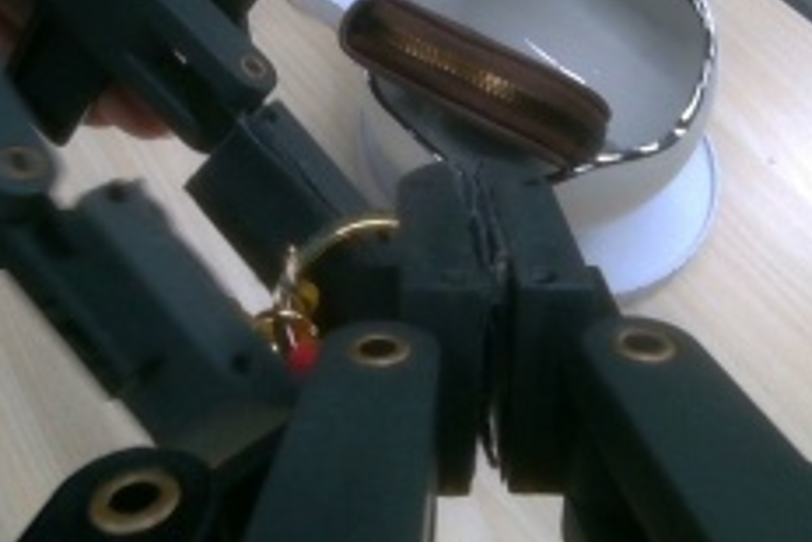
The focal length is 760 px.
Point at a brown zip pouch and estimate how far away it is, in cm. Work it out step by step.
Location: (428, 54)
Edges: (347, 14), (603, 142)
Size in the image = sqrt((603 - 347)^2 + (142 - 14)^2) = 286 px
Actual size ≈ 9.2 cm
Distance from the camera = focal length * actual size / size in the image = 760 * 9.2 / 286 = 24.4 cm
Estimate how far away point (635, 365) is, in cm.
6.6
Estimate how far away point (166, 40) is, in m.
0.125
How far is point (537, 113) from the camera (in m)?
0.232
